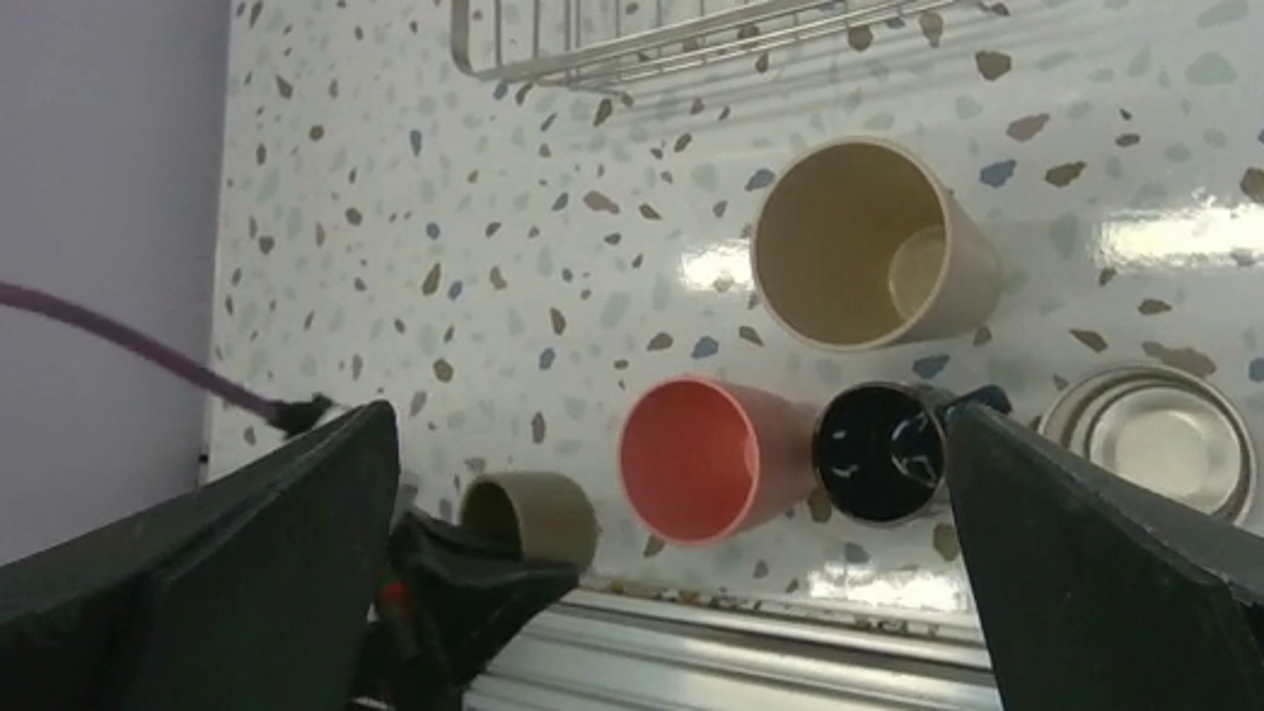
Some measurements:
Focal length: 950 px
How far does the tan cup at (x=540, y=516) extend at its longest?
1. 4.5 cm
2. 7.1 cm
2

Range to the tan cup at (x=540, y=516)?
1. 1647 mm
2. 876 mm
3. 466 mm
3

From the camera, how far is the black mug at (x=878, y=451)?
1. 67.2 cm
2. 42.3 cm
2

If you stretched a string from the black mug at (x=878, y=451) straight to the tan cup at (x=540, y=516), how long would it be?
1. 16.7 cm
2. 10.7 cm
1

